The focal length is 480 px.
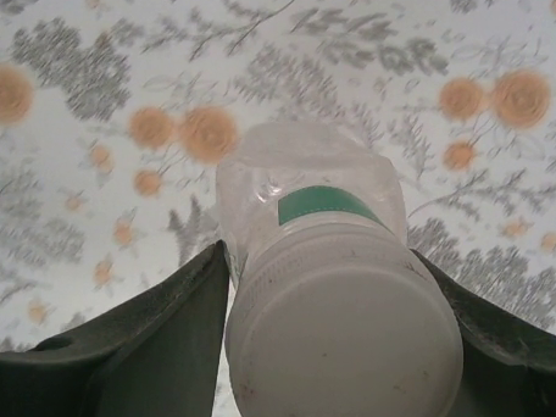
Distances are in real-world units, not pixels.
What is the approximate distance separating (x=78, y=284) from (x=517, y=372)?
0.36 meters

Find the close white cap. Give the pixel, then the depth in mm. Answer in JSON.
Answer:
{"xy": [342, 361], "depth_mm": 88}

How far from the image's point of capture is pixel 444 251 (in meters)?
0.34

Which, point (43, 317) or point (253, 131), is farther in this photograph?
point (43, 317)

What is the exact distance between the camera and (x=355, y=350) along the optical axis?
8.7 centimetres

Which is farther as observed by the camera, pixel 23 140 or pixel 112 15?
pixel 23 140

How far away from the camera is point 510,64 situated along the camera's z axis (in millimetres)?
308

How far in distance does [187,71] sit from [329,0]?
0.11 meters

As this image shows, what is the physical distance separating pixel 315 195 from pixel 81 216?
269 millimetres

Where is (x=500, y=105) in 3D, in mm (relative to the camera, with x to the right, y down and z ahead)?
(152, -71, 314)

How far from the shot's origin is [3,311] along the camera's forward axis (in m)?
0.39

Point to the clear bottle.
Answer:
(305,166)

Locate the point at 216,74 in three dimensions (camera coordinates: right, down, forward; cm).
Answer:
(-4.2, -9.1, 33.0)

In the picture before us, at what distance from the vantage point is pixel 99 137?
0.35m

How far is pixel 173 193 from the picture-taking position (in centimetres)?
35.1

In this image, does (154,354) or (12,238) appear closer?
(154,354)

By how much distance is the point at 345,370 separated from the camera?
0.288 ft

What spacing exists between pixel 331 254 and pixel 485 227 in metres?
0.28

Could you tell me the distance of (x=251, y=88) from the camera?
0.33 meters
